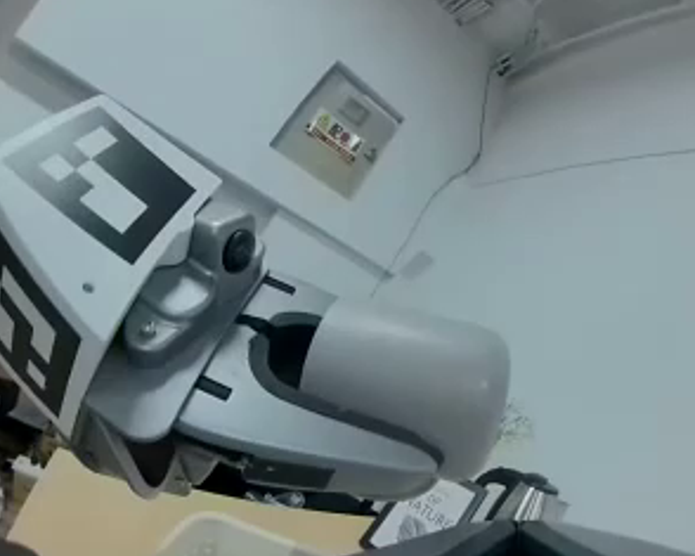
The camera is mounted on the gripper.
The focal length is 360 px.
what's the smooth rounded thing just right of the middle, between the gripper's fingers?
it looks like a plain light grey cup.

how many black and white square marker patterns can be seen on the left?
two, one of them cut off

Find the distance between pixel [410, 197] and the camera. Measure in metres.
1.98 meters

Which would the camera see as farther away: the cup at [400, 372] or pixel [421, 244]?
pixel [421, 244]

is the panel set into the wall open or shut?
the panel in the wall looks shut.

